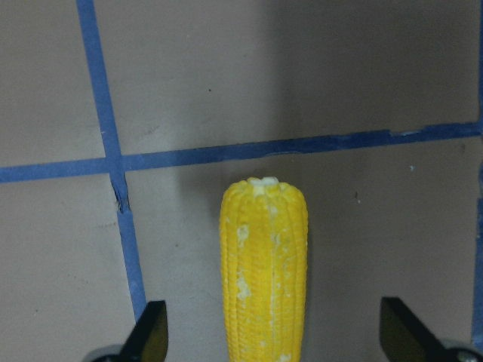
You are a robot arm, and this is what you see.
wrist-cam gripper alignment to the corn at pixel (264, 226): 0.2 cm to the left / 3.1 cm up
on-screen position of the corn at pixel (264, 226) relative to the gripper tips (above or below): above
